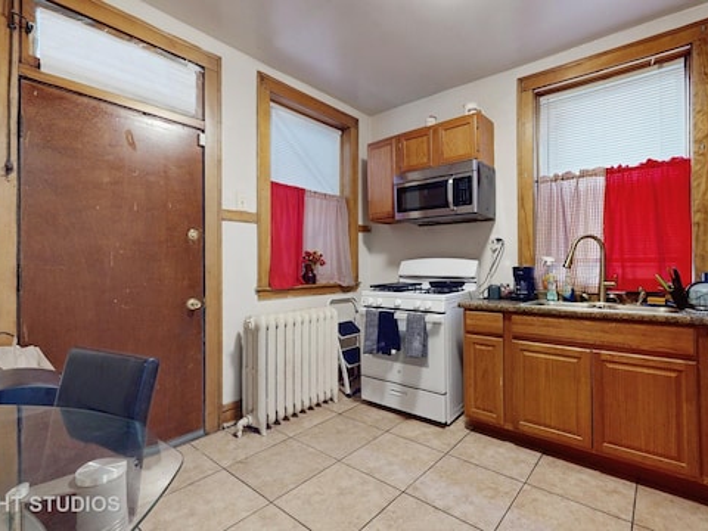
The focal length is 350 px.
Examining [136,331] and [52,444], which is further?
[136,331]

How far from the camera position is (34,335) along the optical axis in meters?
1.84

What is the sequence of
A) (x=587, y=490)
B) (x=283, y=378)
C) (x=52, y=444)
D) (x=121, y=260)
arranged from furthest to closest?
1. (x=283, y=378)
2. (x=121, y=260)
3. (x=587, y=490)
4. (x=52, y=444)

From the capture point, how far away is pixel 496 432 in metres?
2.24

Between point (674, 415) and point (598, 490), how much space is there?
1.72 ft

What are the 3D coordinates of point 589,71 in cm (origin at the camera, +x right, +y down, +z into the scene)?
(166, -136, 232)

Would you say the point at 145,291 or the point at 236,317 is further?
the point at 236,317

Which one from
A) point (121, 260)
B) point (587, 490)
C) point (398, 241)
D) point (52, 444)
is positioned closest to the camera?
point (52, 444)

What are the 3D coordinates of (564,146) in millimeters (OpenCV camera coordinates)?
(1595, -897, 2509)

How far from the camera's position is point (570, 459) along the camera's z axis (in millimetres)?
1919

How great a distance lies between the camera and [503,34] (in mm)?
2261

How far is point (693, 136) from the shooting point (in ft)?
6.44

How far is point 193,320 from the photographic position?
2.38 metres

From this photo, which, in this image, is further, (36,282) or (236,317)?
(236,317)

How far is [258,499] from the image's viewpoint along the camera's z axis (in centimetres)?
172

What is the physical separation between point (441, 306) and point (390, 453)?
0.98 m

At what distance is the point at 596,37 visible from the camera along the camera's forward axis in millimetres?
2262

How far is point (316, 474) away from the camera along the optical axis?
191 centimetres

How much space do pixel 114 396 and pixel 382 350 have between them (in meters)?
1.68

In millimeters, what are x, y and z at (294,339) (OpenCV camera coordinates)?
(-419, 541, 2586)

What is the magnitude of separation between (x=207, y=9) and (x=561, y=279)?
2914 millimetres

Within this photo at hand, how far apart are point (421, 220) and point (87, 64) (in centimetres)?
233

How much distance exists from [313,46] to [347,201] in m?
1.36
